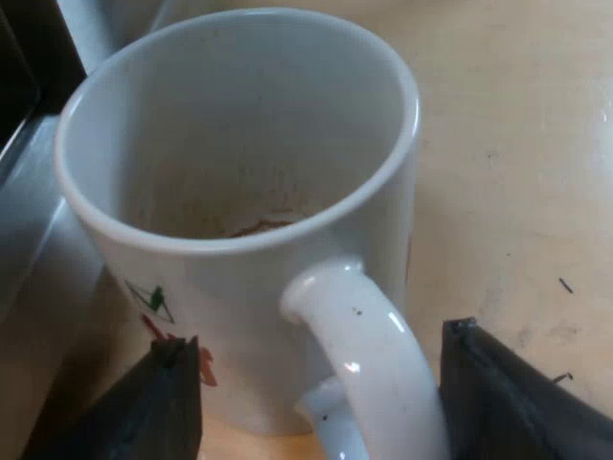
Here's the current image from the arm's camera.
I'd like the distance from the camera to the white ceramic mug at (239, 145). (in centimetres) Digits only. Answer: 18.4
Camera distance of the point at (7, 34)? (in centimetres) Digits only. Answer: 18.8
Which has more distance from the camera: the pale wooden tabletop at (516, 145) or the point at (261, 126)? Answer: pale wooden tabletop at (516, 145)
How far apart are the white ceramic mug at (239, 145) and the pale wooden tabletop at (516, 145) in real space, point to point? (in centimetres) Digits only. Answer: 13.2
